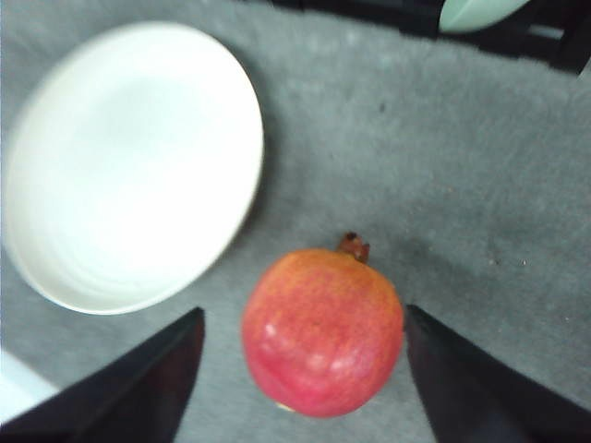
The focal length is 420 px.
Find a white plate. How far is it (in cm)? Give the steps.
Pixel: (130, 166)
Opposite edges: (119, 314), (147, 22)
Size in the image = √((147 − 119)² + (314 − 22)²) = 293 px
Actual size ≈ 19.7 cm
Depth = focal length × actual size ÷ size in the image = 420 × 19.7 ÷ 293 = 28.2 cm
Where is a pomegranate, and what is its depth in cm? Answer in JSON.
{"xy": [323, 330], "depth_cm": 16.8}
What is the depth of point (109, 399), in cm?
7.7
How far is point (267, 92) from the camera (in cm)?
28.1
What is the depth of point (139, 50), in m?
0.30
